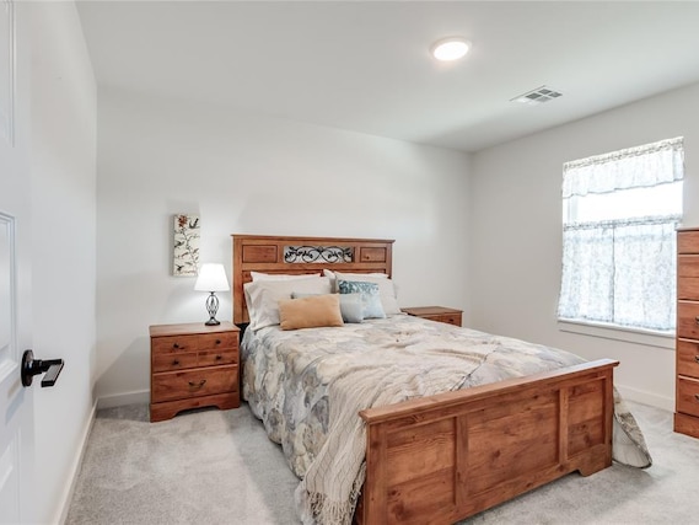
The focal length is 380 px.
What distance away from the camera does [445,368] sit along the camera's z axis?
1.98 m

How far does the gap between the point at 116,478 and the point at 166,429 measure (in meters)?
0.62

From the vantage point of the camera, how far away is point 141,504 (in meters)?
1.86

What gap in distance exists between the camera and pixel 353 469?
5.00 feet

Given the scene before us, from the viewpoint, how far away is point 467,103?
3.47m

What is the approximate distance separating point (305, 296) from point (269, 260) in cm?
67

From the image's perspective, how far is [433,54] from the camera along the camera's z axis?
104 inches

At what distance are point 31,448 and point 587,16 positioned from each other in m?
3.12

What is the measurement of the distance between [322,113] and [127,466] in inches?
126

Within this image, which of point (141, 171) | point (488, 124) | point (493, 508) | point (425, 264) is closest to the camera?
point (493, 508)

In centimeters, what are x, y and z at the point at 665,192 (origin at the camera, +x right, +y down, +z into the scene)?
(265, -59, 330)

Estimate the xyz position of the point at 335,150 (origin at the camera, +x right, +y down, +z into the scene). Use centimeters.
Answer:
(-15, -121, 412)

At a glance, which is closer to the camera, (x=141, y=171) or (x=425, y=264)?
(x=141, y=171)

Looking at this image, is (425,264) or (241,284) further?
(425,264)

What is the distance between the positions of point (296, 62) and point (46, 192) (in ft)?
6.15

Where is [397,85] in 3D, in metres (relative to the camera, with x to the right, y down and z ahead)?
(0.39, -1.44, 3.11)

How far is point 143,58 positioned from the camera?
2649 millimetres

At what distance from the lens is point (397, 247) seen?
4558 millimetres

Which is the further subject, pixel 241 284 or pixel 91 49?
pixel 241 284

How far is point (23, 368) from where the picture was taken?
0.76m

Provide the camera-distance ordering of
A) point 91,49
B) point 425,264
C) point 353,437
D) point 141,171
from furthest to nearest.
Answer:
point 425,264 → point 141,171 → point 91,49 → point 353,437

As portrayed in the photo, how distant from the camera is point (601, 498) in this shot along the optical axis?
2005 mm

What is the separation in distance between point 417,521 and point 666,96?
3769mm
